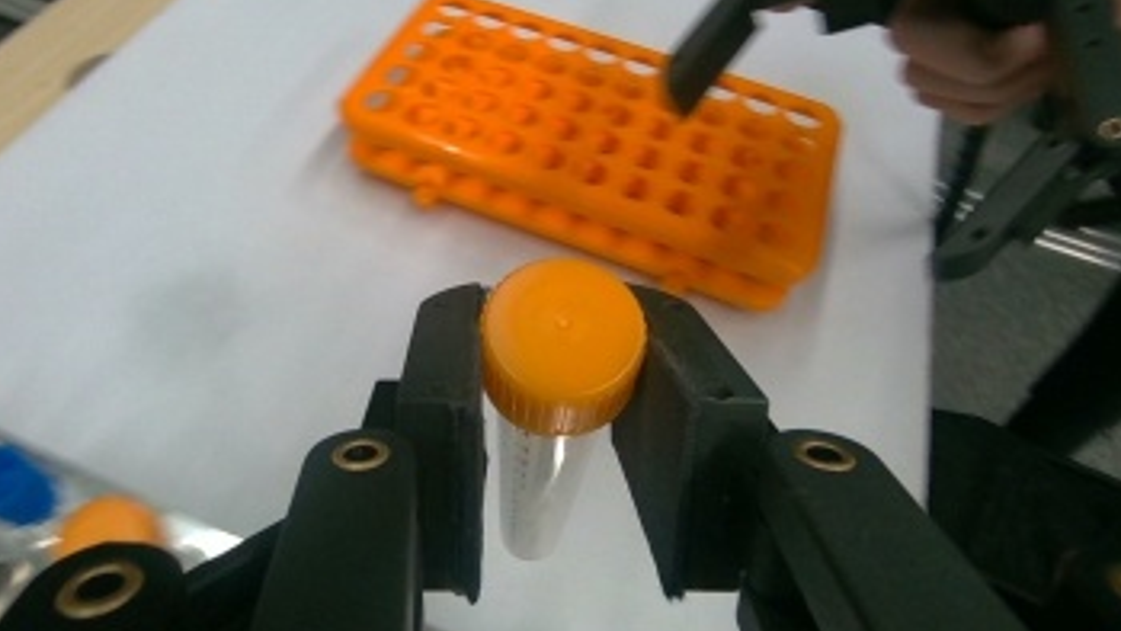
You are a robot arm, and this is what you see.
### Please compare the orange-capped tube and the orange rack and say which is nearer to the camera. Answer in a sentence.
That's the orange-capped tube.

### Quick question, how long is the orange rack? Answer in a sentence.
It's about 0.245 meters long.

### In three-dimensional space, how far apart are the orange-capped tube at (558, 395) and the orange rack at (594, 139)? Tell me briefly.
approx 0.283 meters

